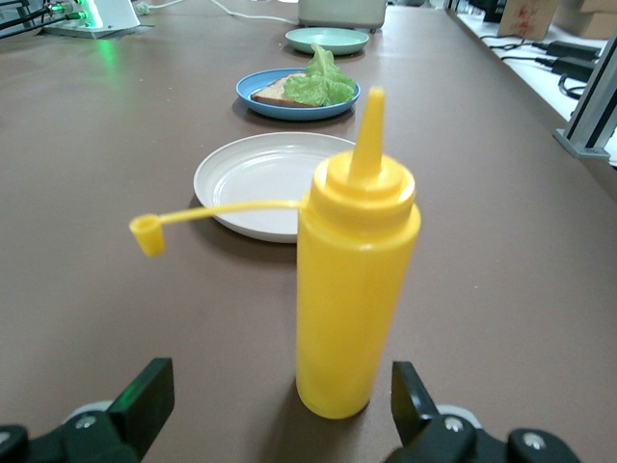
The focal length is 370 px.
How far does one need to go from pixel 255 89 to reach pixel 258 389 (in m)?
0.511

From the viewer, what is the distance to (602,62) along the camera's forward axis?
469 millimetres

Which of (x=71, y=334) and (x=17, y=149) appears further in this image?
(x=17, y=149)

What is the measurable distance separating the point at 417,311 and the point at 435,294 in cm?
2.4

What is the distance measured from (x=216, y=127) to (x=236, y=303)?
0.330 m

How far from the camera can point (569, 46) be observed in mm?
895

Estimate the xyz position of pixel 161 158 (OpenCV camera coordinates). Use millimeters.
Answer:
(-183, -91, 454)

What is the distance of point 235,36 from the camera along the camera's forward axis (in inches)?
38.71

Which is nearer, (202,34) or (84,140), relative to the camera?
(84,140)

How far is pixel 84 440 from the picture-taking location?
0.098m

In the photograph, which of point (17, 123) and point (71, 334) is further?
point (17, 123)

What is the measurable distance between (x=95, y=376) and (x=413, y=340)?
0.686 ft

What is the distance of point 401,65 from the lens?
80.3 centimetres

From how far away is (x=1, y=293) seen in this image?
28.3cm

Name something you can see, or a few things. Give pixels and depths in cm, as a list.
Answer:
- bottle [356,288]: 14.0 cm

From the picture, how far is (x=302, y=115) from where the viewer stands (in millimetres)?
530

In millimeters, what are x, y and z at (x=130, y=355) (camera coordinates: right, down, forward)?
(-119, 81, 244)

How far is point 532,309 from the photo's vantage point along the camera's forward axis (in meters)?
0.285
